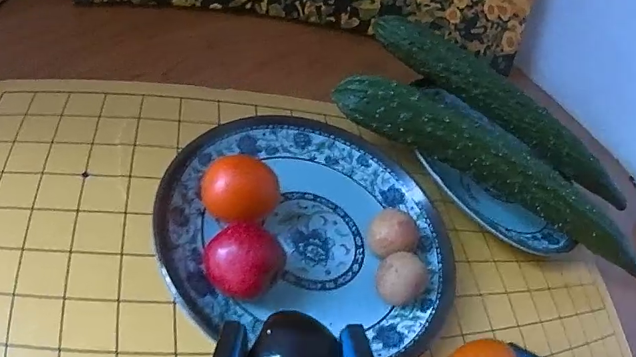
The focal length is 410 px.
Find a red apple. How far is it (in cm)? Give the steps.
Location: (240, 257)
Edges: (216, 287), (270, 234)
Span in pixels = sqrt((270 - 216)**2 + (287 - 234)**2) = 76 px
Actual span ~ 2.9 cm
Distance = focal length * actual span / span in pixels = 410 * 2.9 / 76 = 15.6 cm
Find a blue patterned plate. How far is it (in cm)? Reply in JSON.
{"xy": [337, 181], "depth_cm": 22.7}
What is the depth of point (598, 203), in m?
0.339
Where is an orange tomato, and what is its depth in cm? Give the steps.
Location: (240, 187)
Edges: (200, 188), (278, 188)
Span in pixels = 278 - 200 = 78 px
Actual span ~ 3.4 cm
Distance = focal length * actual span / span in pixels = 410 * 3.4 / 78 = 17.9 cm
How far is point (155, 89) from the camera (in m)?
0.236
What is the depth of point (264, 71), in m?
0.286
